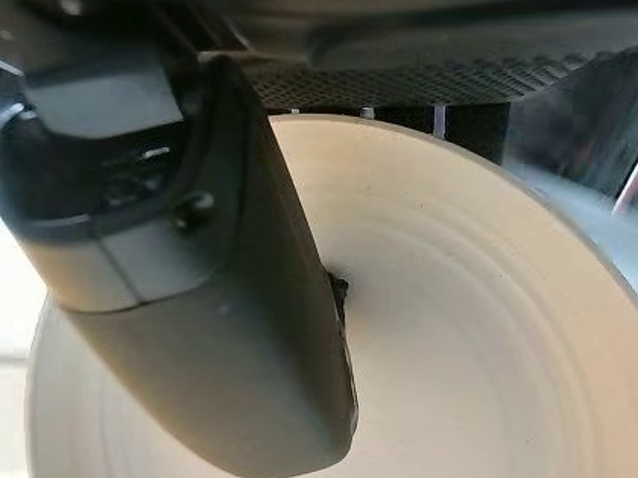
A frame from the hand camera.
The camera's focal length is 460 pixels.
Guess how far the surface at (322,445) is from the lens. The camera is 8.8 centimetres from the surface at (322,445).
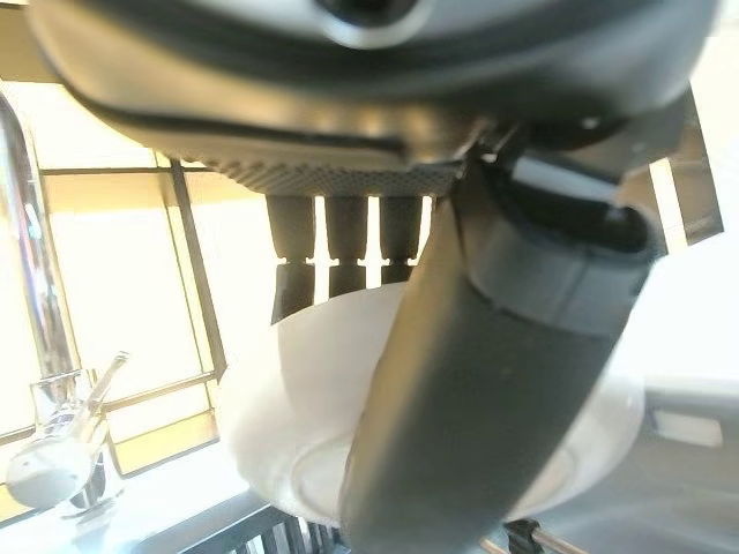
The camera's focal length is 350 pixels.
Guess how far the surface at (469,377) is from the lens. The camera is 6.0 centimetres from the surface at (469,377).
